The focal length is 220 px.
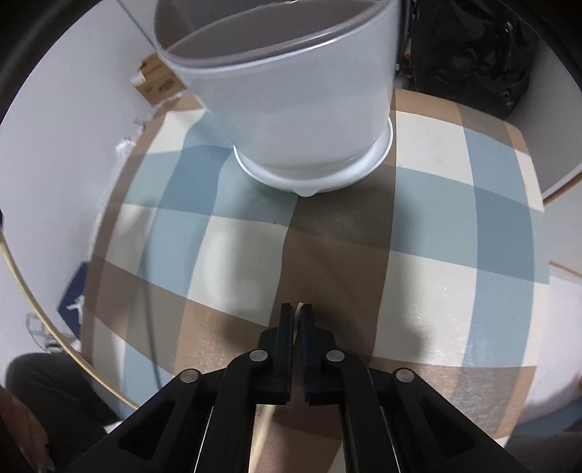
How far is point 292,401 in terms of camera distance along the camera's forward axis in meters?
0.11

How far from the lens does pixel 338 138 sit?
8.6cm

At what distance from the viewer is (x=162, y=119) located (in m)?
0.20

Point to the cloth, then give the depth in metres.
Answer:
[436, 218], 0.118 metres

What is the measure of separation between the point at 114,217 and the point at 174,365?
16.2 centimetres

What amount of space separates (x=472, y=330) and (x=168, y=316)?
7.95 inches

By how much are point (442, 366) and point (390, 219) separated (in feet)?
0.31

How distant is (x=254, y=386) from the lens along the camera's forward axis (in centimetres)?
6.4

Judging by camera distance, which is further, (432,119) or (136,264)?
(136,264)

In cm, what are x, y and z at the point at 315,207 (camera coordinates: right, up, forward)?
(1.1, 2.8, 13.5)

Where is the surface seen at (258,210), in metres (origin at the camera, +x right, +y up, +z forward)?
(-0.025, 0.027, 0.142)

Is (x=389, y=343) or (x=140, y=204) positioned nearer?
(x=389, y=343)

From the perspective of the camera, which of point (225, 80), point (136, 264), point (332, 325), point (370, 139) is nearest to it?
point (225, 80)

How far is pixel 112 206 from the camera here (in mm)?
179

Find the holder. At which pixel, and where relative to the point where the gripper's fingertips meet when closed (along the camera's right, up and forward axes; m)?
(301, 108), offset (0.000, 0.087, -0.063)

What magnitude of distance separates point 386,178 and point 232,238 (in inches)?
4.21

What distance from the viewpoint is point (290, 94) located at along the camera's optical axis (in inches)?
2.33

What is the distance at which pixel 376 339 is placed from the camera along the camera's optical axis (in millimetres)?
110

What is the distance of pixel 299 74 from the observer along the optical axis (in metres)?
0.05
